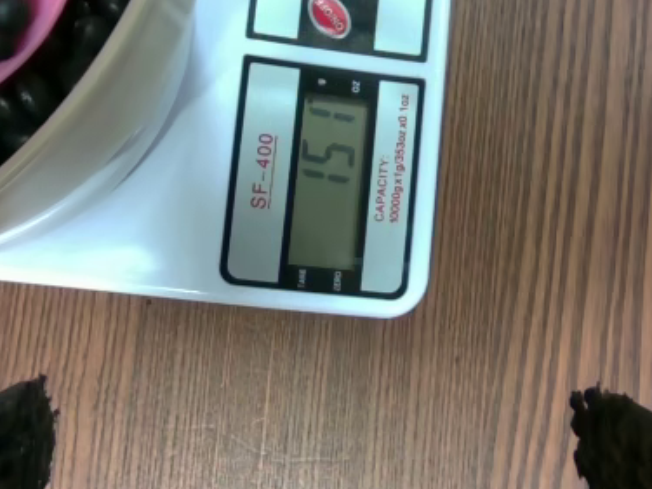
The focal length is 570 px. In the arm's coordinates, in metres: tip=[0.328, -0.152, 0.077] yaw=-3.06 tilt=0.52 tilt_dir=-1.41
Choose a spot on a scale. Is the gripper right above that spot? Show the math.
Scale: at (270, 209)
Where the gripper would land: (337, 340)
Offset right in the picture ≈ -0.019 m
Offset up in the picture ≈ 0.041 m
Picture right, in the arm's axes = (cos(yaw), sin(yaw)) = (cos(-3.06), sin(-3.06)) = (-0.997, -0.082)
Picture up, in the arm's axes = (-sin(yaw), cos(yaw)) = (0.082, -0.997)
Move = offset right * picture right + offset up * picture up = -0.019 * (-0.997, -0.082) + 0.041 * (0.082, -0.997) = (0.022, -0.039) m
New position = tip + move = (0.328, -0.152) + (0.022, -0.039) = (0.350, -0.191) m
Length of the move = sqrt(0.022^2 + (-0.039)^2) = 0.045 m
Lined up (within 0.02 m)? 0.045 >= 0.02, so no
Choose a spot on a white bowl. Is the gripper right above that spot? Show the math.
White bowl: at (89, 145)
Where the gripper would land: (337, 340)
Offset right in the picture ≈ -0.042 m
Offset up in the picture ≈ 0.047 m
Picture right, in the arm's axes = (cos(yaw), sin(yaw)) = (cos(-3.06), sin(-3.06)) = (-0.997, -0.082)
Picture up, in the arm's axes = (-sin(yaw), cos(yaw)) = (0.082, -0.997)
Move = offset right * picture right + offset up * picture up = -0.042 * (-0.997, -0.082) + 0.047 * (0.082, -0.997) = (0.046, -0.043) m
New position = tip + move = (0.328, -0.152) + (0.046, -0.043) = (0.374, -0.195) m
Length of the move = sqrt(0.046^2 + (-0.043)^2) = 0.063 m
Lined up (within 0.02 m)? 0.063 >= 0.02, so no
